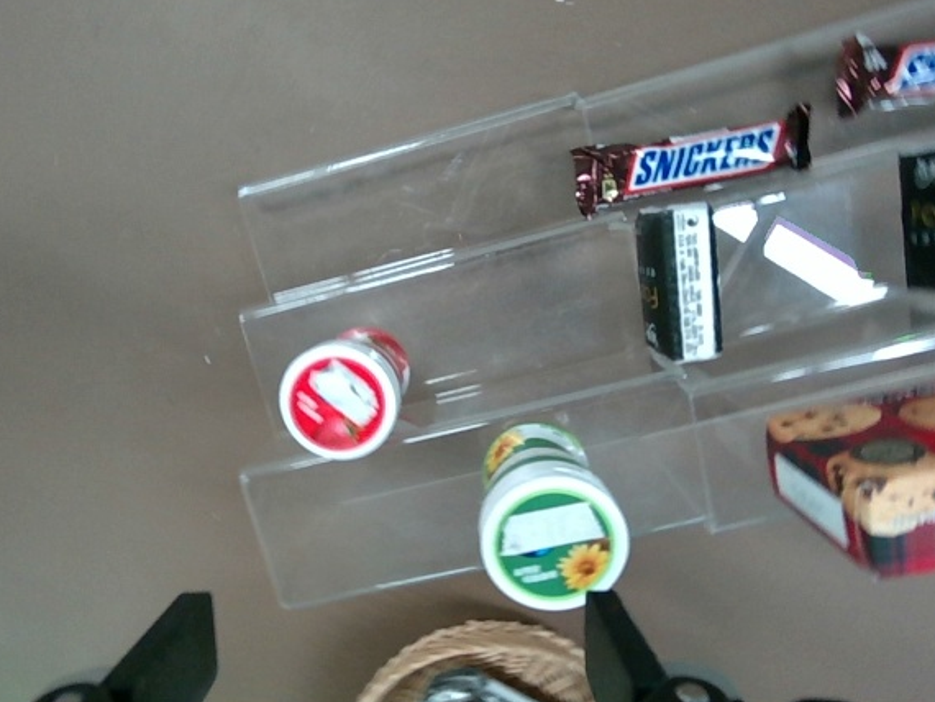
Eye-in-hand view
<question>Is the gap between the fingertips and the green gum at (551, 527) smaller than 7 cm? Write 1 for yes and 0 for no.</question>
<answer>0</answer>
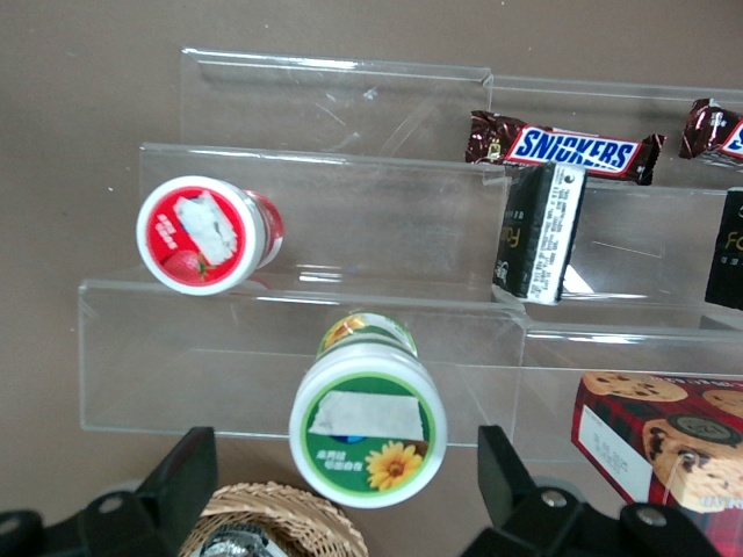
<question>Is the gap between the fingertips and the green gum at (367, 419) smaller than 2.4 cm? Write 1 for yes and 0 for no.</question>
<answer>1</answer>
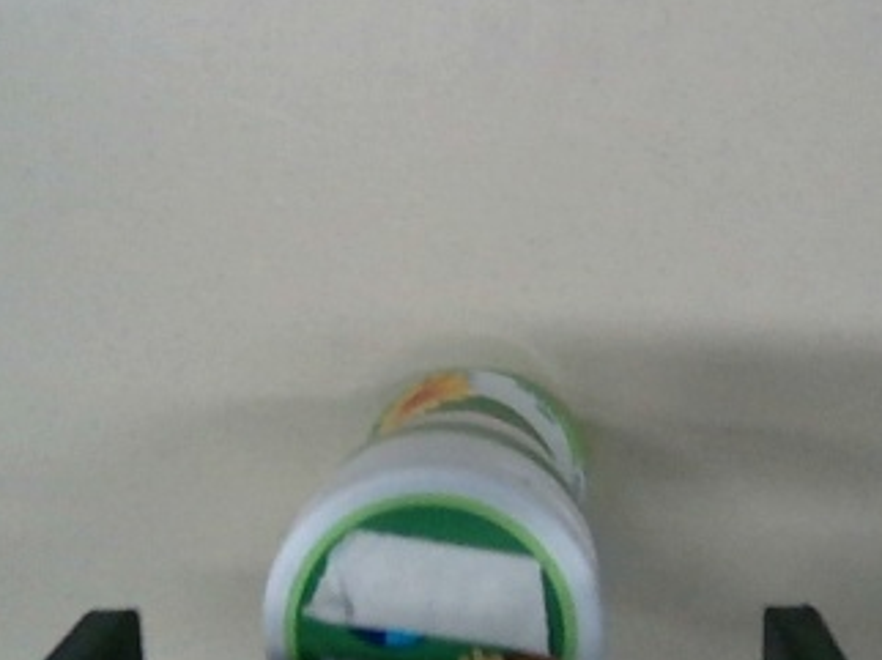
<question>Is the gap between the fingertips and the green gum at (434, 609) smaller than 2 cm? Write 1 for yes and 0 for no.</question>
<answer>1</answer>
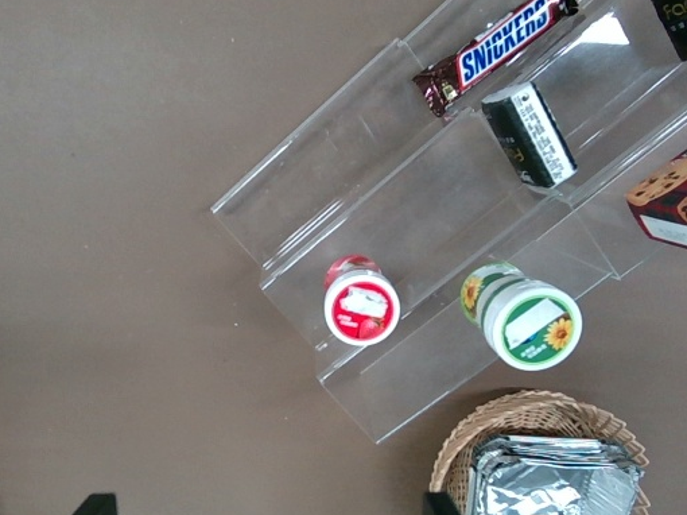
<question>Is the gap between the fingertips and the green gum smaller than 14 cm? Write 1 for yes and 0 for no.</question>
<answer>0</answer>
